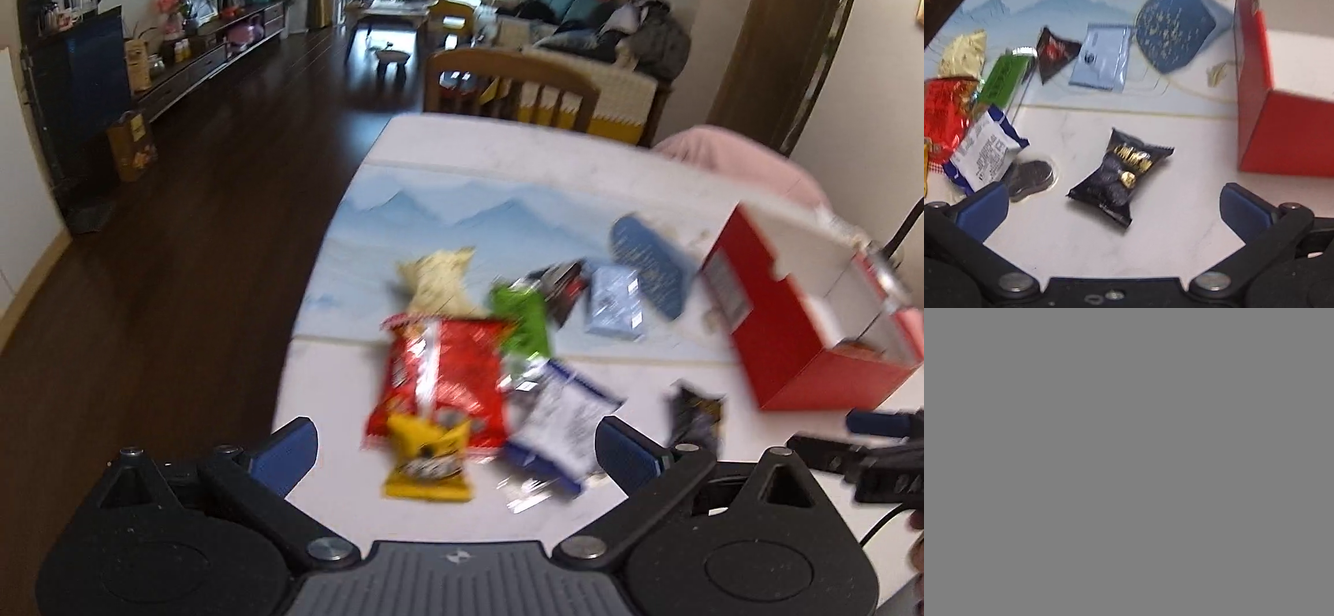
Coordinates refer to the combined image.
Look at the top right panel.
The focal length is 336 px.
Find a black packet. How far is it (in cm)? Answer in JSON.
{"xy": [1125, 174], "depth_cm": 25.7}
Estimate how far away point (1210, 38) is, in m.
0.388
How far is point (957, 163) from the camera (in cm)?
28.6
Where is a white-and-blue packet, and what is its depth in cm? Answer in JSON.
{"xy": [987, 150], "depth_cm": 28.1}
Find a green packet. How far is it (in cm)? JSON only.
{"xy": [1006, 79], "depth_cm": 35.4}
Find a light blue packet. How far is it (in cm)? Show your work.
Pixel: (1101, 58)
Endpoints: (1080, 51), (1128, 59)
Span in pixels = √((1128 − 1080)² + (59 − 51)²) = 49 px
Actual span ≈ 5.4 cm
Depth = focal length × actual span ÷ span in pixels = 336 × 5.4 ÷ 49 = 37.0 cm
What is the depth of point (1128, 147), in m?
0.274
